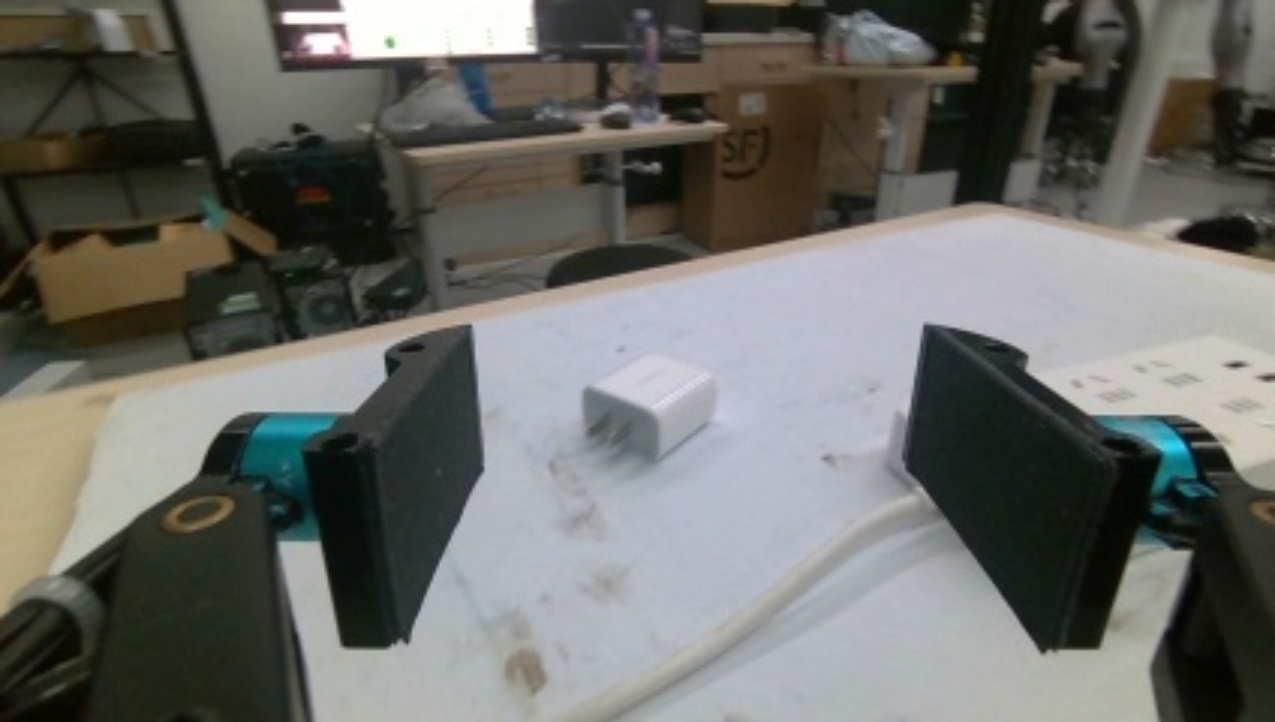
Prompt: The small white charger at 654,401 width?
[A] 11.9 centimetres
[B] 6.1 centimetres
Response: [B] 6.1 centimetres

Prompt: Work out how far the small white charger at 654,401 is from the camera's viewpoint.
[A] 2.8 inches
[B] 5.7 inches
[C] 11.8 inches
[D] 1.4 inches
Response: [C] 11.8 inches

